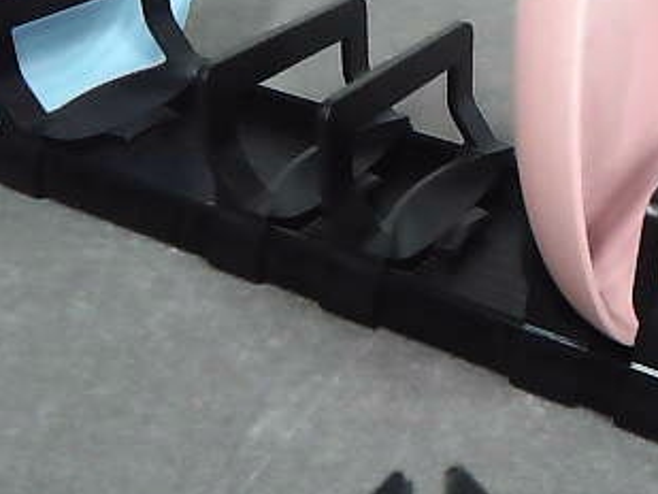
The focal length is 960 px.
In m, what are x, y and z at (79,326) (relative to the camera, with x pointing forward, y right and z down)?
(0.343, -0.085, 0.028)

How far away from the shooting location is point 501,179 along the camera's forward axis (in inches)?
15.55

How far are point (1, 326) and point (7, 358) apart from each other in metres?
0.018

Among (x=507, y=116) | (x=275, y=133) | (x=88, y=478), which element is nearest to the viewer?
(x=88, y=478)

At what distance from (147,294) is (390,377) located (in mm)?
98

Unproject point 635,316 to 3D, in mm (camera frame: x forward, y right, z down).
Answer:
(286, 93, 21)

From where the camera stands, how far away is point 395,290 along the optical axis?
33.0 centimetres

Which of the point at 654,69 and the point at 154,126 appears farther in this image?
the point at 154,126

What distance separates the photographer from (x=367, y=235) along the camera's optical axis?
340mm

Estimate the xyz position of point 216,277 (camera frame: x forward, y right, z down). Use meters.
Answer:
(0.368, -0.042, 0.012)

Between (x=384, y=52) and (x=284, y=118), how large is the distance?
132mm

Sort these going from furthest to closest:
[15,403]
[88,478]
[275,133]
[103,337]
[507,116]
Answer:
[507,116] → [275,133] → [103,337] → [15,403] → [88,478]

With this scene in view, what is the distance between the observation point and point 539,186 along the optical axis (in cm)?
24.3

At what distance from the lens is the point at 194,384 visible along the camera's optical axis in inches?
12.48

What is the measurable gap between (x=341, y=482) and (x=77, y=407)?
0.088 m

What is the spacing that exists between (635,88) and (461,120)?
80mm

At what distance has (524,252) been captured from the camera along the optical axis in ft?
1.219

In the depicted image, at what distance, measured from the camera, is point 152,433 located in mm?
299

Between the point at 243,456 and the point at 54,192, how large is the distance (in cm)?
17.5

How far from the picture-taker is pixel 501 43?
576 mm

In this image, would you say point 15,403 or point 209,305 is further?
point 209,305

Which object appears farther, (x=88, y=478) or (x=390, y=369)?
(x=390, y=369)

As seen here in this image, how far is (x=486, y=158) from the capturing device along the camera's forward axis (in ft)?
1.290
